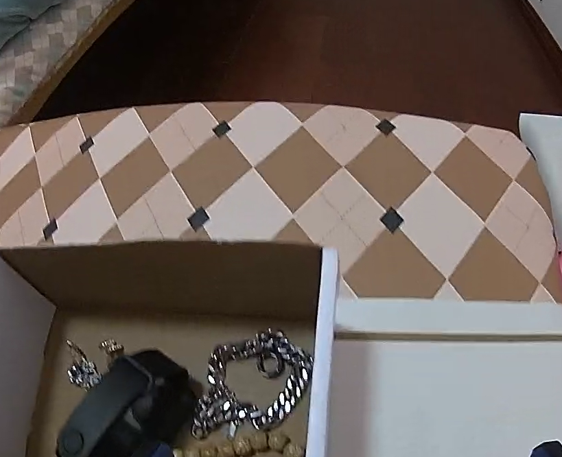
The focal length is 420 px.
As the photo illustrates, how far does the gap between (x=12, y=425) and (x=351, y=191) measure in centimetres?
25.1

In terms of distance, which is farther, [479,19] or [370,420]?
[479,19]

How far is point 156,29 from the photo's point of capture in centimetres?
138.2

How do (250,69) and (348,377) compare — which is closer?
(348,377)

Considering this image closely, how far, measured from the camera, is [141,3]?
1.570 metres

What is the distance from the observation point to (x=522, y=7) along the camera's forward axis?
4.371ft

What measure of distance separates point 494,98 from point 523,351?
104.8cm

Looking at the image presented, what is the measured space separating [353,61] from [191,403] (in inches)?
44.73

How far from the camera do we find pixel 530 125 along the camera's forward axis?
658mm

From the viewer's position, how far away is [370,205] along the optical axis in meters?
0.263

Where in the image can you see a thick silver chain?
[257, 377]

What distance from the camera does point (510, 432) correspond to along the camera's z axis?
0.173 metres

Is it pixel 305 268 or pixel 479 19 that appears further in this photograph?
pixel 479 19

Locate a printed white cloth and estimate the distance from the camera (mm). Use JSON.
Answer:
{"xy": [423, 426], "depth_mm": 183}

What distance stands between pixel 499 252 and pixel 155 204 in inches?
8.89

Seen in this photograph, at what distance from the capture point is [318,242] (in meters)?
0.250

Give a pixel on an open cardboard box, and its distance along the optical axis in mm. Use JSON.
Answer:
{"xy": [319, 405], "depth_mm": 129}

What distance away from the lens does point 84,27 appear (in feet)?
1.974

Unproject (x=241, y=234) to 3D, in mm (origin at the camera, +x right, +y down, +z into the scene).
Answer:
(-24, 3, 260)

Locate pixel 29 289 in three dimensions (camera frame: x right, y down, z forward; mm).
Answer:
(-149, 26, 216)

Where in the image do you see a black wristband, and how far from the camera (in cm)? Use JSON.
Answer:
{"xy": [121, 412], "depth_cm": 15.3}
